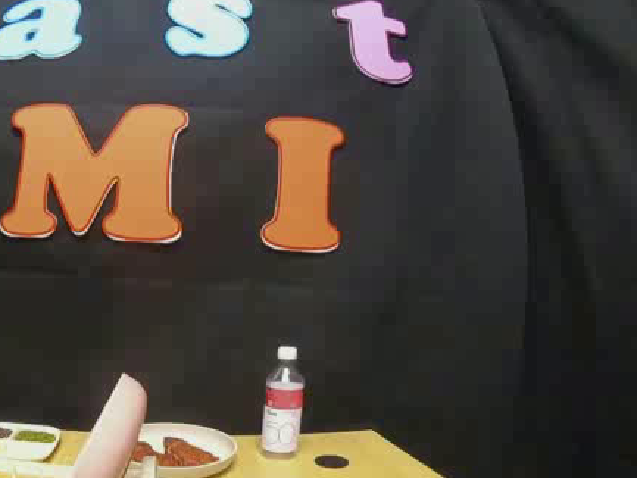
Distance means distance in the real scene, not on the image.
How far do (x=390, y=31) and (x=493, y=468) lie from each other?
1.133 m

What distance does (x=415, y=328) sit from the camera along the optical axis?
3.029 ft

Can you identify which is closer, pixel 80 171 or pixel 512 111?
pixel 80 171

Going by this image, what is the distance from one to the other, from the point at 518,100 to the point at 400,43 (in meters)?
0.312

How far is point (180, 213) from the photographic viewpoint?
834mm

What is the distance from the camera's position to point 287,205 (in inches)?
35.26

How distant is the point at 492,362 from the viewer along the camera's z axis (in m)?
0.946

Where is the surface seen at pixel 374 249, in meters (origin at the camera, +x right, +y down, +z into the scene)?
(0.109, 0.020, 0.931)

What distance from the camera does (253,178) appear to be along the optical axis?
88.5 cm

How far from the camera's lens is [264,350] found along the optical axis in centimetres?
83.8

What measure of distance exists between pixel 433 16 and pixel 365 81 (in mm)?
346

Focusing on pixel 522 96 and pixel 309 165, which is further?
pixel 522 96

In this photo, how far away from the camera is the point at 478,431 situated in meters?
0.918

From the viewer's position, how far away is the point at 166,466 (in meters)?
0.514

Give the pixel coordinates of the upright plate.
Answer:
(106, 464)

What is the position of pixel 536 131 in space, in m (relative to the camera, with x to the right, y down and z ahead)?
(0.519, -0.295, 1.016)

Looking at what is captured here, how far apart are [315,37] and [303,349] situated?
74.7 cm

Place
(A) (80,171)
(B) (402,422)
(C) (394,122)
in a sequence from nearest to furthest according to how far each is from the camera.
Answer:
(A) (80,171) → (B) (402,422) → (C) (394,122)
